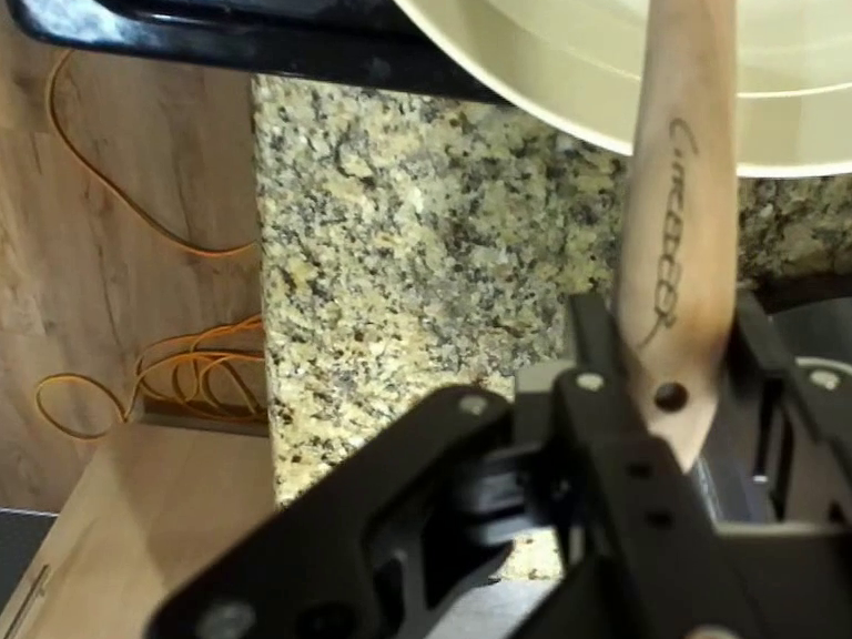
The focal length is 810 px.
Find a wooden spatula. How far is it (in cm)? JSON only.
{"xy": [675, 301], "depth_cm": 15.3}
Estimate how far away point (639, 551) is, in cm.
8.3
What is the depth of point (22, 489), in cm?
194.2
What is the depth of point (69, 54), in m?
1.290
